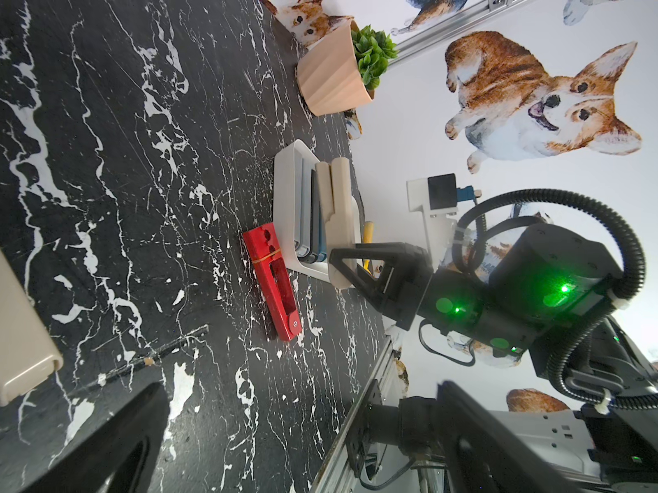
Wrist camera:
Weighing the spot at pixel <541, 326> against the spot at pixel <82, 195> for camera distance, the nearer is the spot at pixel <82, 195>.
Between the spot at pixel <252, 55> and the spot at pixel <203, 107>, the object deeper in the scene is the spot at pixel <252, 55>.
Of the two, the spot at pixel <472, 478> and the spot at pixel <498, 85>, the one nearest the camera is the spot at pixel <472, 478>.
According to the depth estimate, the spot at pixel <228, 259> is 11.8 inches from the camera.
